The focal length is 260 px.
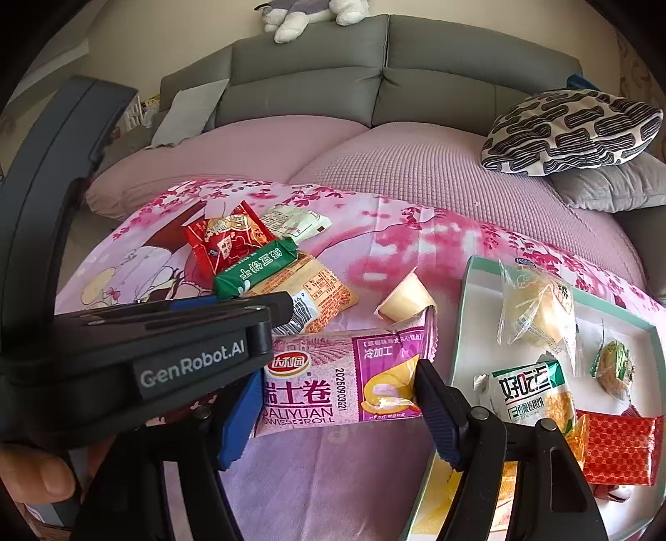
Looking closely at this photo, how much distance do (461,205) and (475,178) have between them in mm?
87

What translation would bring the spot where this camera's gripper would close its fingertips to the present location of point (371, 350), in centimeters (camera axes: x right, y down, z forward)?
(1.3, -1.3, -2.3)

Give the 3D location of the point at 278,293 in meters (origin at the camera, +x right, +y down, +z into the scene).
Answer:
(-0.033, 0.000, 0.141)

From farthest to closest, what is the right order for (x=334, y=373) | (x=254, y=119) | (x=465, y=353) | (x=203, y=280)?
(x=254, y=119), (x=203, y=280), (x=465, y=353), (x=334, y=373)

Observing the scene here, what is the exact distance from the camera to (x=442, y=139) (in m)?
0.479

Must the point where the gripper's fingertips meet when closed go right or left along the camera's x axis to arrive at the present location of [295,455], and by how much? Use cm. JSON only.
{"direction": "left", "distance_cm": 2.7}

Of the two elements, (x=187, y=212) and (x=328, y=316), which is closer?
(x=328, y=316)

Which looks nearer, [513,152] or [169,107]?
[513,152]

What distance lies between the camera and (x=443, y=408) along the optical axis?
0.249ft

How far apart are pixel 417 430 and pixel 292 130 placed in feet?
2.530

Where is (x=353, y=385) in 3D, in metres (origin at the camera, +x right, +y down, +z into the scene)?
(0.006, 0.038, 0.102)

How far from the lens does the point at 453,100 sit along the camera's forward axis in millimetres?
575

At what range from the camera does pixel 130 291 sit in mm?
219

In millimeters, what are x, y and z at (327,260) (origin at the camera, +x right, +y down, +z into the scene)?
(-9, -32, 243)

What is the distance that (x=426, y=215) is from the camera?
28.0 cm

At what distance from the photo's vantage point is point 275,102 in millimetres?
777

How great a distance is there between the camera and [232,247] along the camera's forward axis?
0.734ft

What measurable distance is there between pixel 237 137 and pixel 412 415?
845 millimetres

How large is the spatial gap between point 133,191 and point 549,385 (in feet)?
3.447

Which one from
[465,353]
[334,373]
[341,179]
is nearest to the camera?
[334,373]

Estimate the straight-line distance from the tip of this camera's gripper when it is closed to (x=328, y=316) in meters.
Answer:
0.059

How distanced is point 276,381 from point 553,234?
38.2 cm

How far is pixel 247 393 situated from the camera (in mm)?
86

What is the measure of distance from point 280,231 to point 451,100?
76.2cm

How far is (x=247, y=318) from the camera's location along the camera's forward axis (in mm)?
71

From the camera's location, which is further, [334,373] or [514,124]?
[514,124]

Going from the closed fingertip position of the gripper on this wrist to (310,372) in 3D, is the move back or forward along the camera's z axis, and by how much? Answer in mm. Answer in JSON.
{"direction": "back", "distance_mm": 26}
